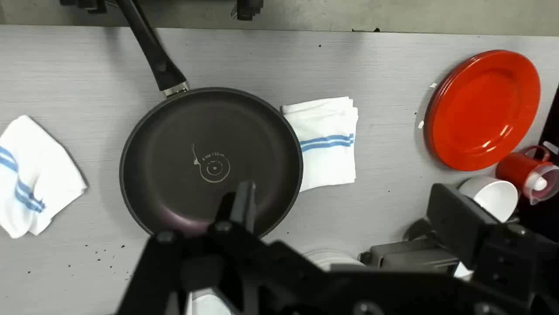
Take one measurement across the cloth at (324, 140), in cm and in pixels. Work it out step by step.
Real size ≈ 16.7 cm
Endpoints: (318, 100), (332, 184)
Apparent size = √((332 - 318)² + (184 - 100)²) = 85 px
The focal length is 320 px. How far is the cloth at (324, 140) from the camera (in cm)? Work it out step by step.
Depth = focal length × real size / apparent size = 320 × 16.7 / 85 = 62.9 cm
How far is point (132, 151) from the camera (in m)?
0.529
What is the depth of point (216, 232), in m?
0.111
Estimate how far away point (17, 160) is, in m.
0.507
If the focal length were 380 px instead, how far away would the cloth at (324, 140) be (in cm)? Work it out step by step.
Depth = focal length × real size / apparent size = 380 × 16.7 / 85 = 74.7 cm
